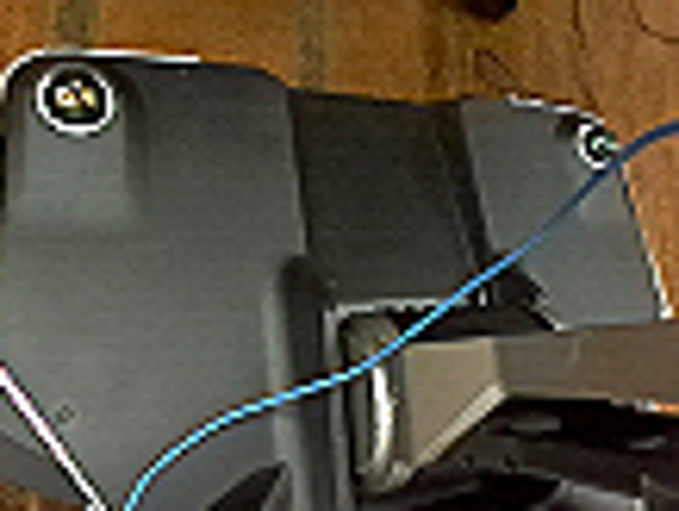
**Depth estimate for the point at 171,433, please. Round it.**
40 centimeters

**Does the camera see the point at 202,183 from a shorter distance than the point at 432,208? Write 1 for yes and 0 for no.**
1

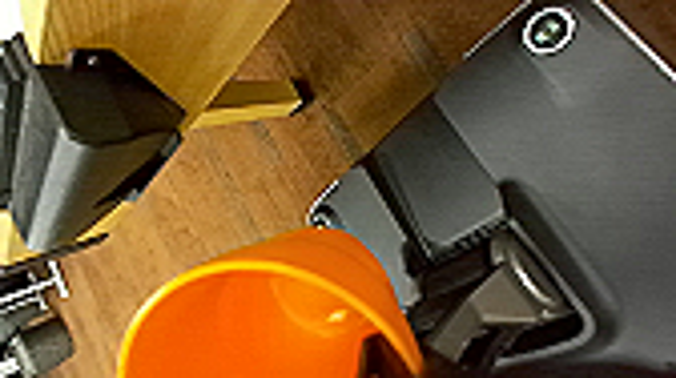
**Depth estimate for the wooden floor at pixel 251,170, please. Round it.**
137 centimeters

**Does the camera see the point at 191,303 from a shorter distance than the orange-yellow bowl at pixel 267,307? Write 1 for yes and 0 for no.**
1

